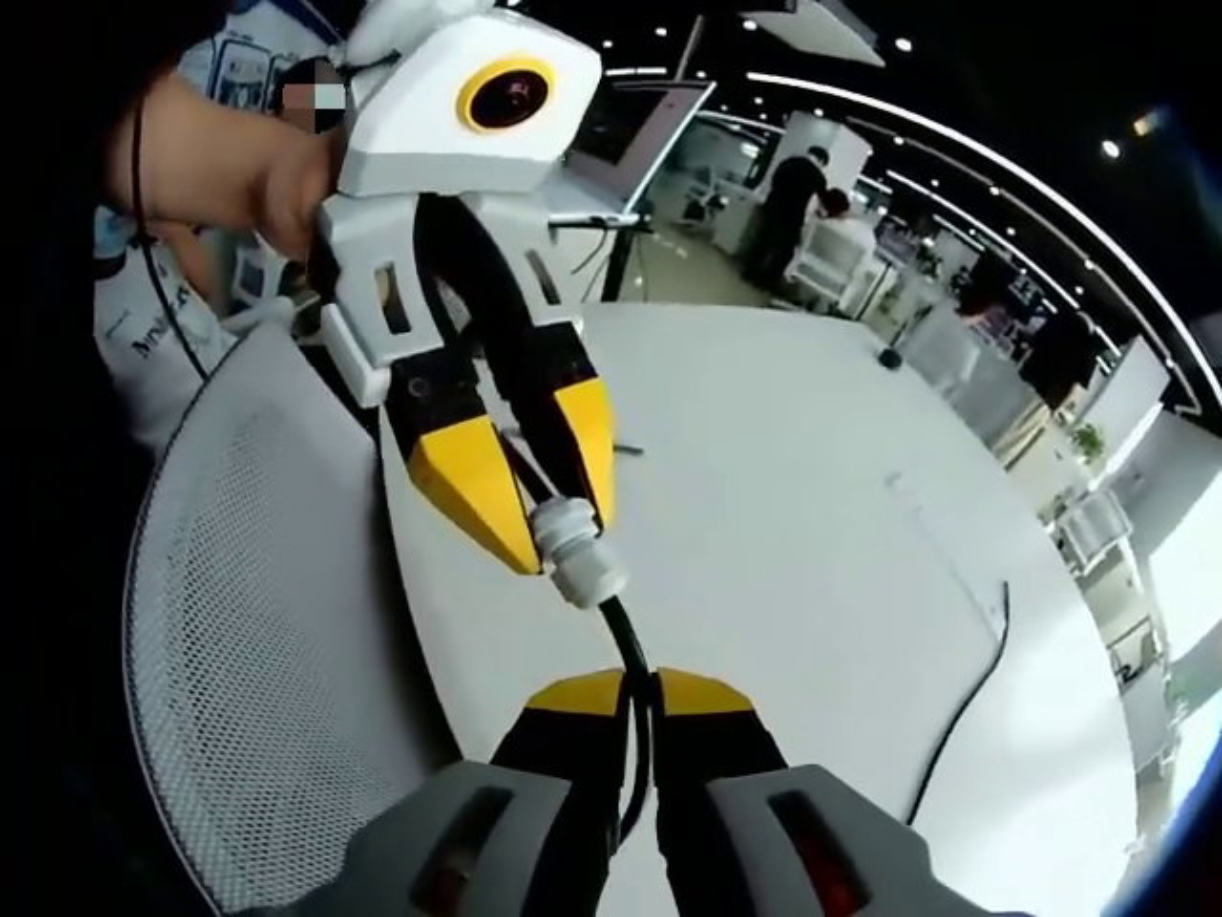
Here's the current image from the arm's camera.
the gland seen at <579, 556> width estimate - 2 cm
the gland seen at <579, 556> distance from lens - 11 cm
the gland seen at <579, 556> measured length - 3 cm
